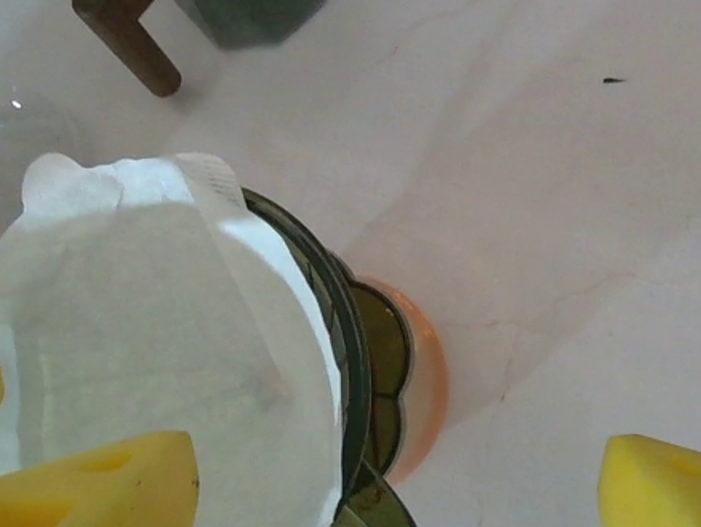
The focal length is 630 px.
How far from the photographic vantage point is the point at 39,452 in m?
0.162

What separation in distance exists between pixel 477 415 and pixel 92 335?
7.25 inches

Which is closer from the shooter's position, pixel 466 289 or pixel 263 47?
pixel 466 289

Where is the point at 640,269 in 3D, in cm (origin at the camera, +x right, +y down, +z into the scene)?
(13.4, 0.3, 28.2)

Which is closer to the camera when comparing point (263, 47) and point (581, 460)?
point (581, 460)

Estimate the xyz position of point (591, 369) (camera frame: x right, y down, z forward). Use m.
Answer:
(0.109, 0.048, 0.281)

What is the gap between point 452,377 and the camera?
297mm

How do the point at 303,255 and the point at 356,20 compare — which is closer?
the point at 303,255

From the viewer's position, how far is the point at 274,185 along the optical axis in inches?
13.42

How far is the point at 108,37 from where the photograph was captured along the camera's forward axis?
293mm

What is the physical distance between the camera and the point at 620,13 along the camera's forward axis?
304 mm

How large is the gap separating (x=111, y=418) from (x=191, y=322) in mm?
32

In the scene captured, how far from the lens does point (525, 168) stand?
0.305 meters

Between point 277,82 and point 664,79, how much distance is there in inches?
7.98

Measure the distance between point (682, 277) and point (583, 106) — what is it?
95mm

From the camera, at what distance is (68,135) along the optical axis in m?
0.384

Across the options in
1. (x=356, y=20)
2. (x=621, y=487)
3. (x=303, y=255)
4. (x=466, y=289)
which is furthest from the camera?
(x=356, y=20)

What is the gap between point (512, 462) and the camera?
0.283 meters

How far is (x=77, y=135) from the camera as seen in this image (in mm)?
382

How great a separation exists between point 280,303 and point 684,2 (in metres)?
0.272

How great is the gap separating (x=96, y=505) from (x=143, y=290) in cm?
9.9

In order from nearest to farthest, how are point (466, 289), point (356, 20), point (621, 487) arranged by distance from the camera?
point (621, 487), point (466, 289), point (356, 20)

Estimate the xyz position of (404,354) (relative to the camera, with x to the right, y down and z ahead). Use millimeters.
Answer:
(18, 31, 213)
